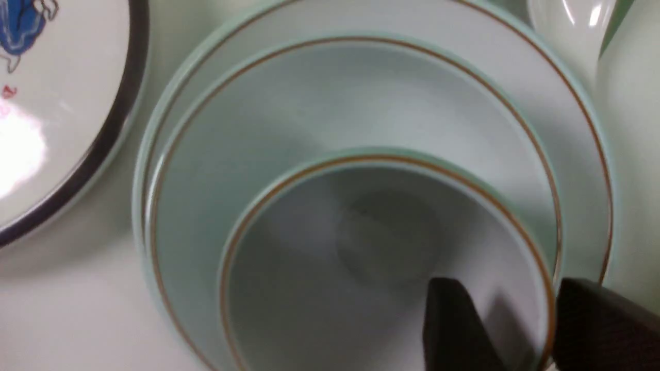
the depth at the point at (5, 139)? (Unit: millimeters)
192 mm
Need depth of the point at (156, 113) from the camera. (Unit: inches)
7.1 in
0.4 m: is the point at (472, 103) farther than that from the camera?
No
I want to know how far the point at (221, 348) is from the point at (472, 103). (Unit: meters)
0.135 m
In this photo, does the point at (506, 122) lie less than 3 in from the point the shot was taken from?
No
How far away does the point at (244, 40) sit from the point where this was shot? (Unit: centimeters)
18.5 cm
